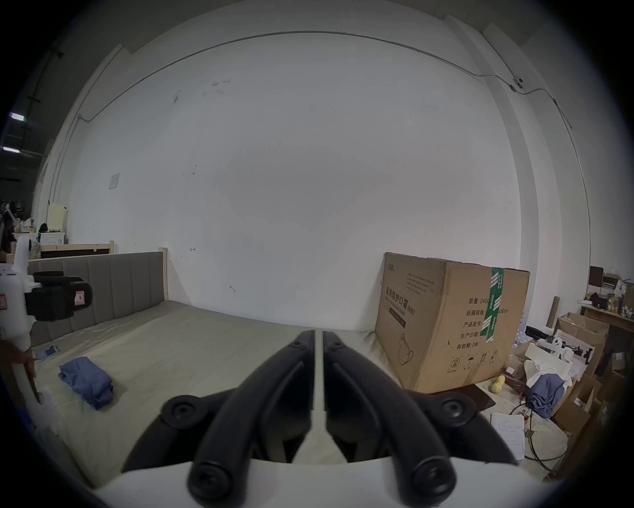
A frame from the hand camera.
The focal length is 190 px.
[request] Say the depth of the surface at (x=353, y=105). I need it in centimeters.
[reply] 103.7 centimeters.
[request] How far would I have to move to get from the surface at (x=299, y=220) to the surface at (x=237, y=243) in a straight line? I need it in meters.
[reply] 0.410 meters.
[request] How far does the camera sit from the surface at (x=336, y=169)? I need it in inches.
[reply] 41.9 inches.
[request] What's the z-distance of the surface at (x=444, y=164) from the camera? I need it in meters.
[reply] 1.027 meters.
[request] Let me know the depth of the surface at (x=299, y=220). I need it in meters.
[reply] 1.085 meters.
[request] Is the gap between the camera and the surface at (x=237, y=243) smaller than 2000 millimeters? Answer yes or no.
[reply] Yes.
